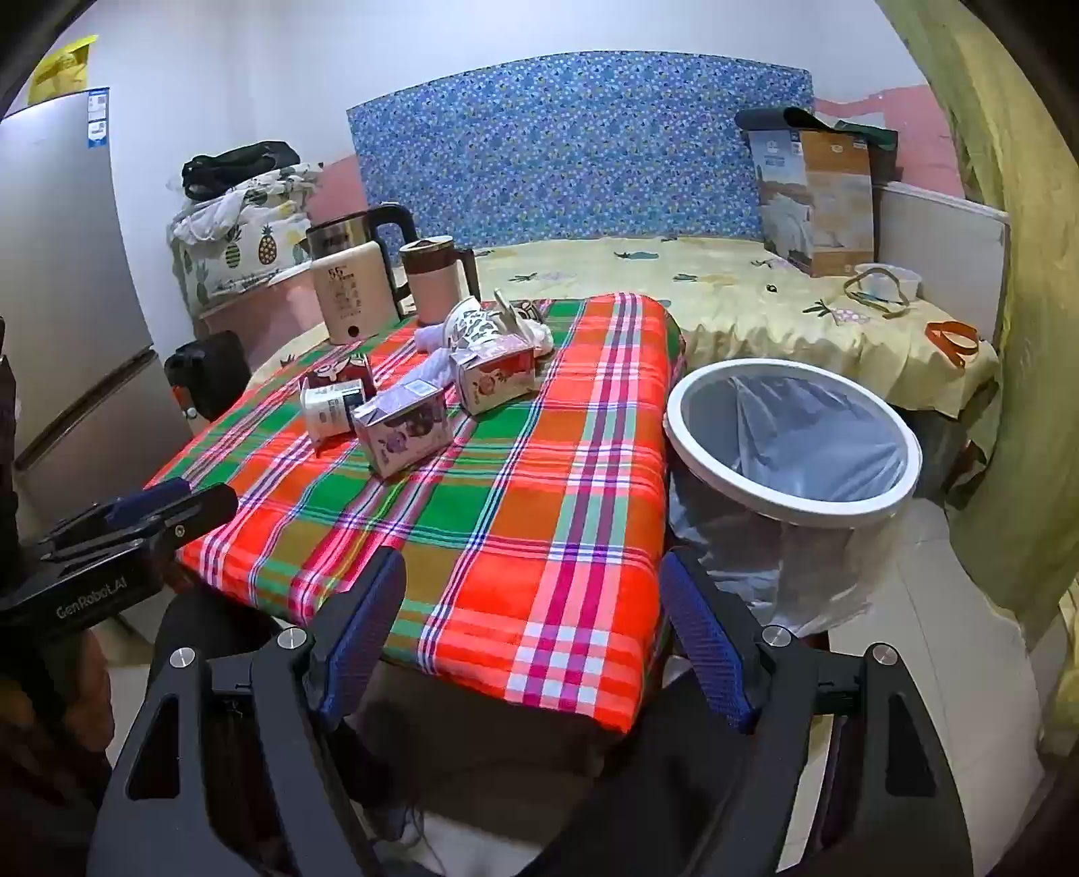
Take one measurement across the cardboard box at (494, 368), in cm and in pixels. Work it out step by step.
Actual size: about 5.7 cm
Edge pixels: (486, 342), (505, 401)
Apparent size = sqrt((505 - 486)^2 + (401 - 342)^2) = 62 px
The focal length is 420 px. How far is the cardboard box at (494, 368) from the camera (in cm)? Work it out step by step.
Depth = focal length * actual size / apparent size = 420 * 5.7 / 62 = 38.6 cm
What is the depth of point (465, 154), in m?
1.330
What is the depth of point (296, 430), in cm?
40.9
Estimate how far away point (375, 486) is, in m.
0.308
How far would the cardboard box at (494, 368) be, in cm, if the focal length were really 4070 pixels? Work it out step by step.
Depth = focal length * actual size / apparent size = 4070 * 5.7 / 62 = 374.2 cm
